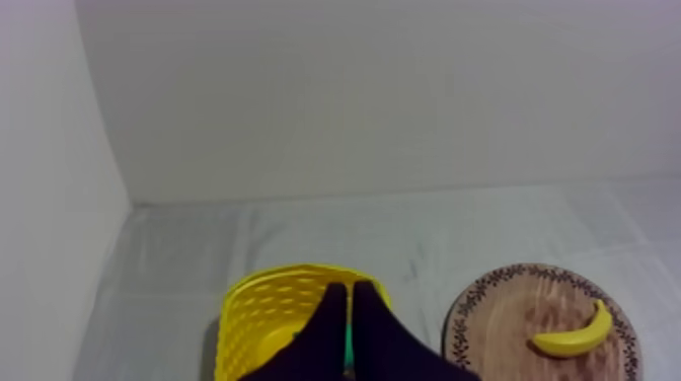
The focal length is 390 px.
Seen from the camera, which is farther off, the spot at pixel (245, 39) or the spot at pixel (673, 182)? Use a full sentence.
Answer:
In this photo, of the spot at pixel (245, 39) and the spot at pixel (673, 182), the more distant one is the spot at pixel (673, 182).
Guess how far the spot at pixel (120, 213) is from the lens. Use a full sentence.
Answer:
In this image, the depth of the spot at pixel (120, 213) is roughly 65.2cm.
how far away is the spot at pixel (138, 323) from the camera in this shot
Use a full sentence.
Answer:
In camera coordinates, the spot at pixel (138, 323) has a depth of 50.7cm.
